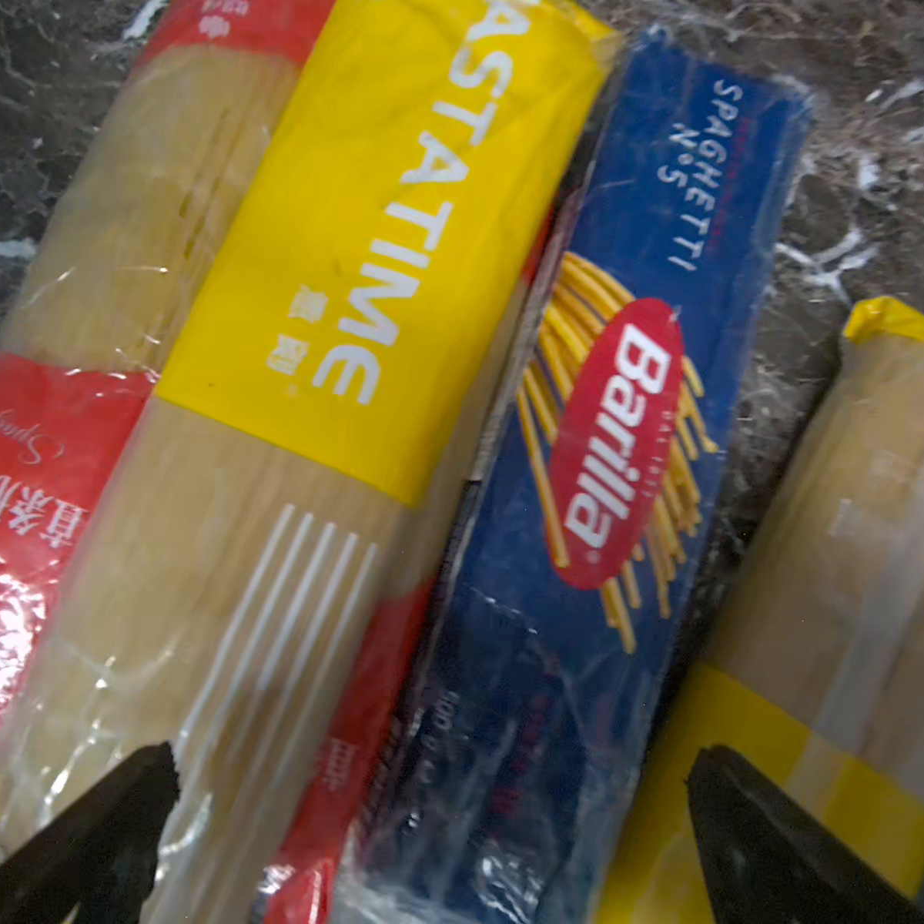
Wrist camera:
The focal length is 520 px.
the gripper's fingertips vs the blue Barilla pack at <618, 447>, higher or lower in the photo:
lower
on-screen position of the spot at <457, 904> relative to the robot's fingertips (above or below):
below
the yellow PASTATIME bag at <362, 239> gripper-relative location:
0.6 in left; 3.1 in up; 3.1 in forward
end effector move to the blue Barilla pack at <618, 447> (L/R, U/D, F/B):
2.2 in right; 1.1 in up; 2.9 in forward
